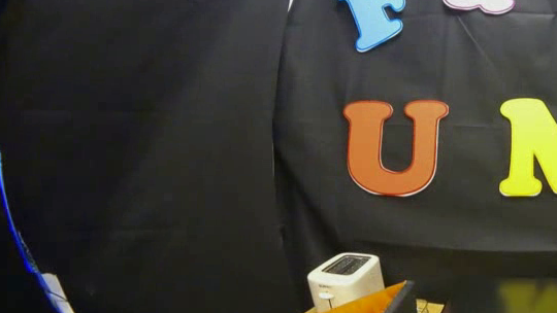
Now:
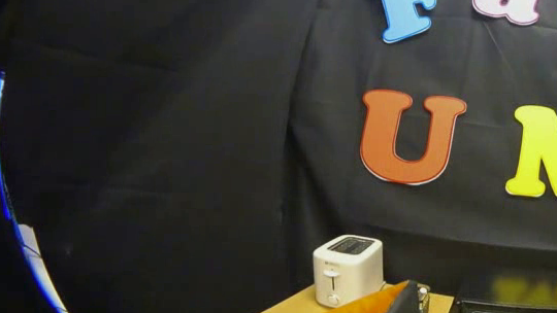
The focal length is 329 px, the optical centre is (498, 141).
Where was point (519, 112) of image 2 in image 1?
[505, 107]
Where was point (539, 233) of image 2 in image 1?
[542, 233]
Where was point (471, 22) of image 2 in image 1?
[444, 18]
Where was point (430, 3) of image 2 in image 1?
[399, 5]
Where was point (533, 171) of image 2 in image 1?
[527, 168]
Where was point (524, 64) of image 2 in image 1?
[505, 55]
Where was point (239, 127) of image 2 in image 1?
[225, 157]
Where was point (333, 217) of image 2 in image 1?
[332, 237]
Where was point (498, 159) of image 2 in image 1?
[489, 159]
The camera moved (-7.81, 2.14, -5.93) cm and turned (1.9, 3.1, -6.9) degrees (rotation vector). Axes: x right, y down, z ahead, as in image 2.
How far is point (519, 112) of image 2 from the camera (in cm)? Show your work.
Same point in image 1: (505, 107)
Lens distortion: small
Without the rotation = (505, 107) rotated by (-1.9, -3.1, 6.9) degrees = (491, 118)
Disparity in x = 491 - 519 = -28 px
Pixels from centre = 491 - 498 = -7 px
Depth = (focal length · move right - pixels from centre · move ahead) / disparity = (329 · (-7.81) - (-7) · (-5.93)) / (-28) = (-2569.49 - 41.51) / (-28) = -2611 / (-28) = 93.2 cm
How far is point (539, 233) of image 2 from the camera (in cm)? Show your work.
Same point in image 1: (542, 233)
Lens distortion: too large to triangulate
Depth by eye ≈ 86.4 cm
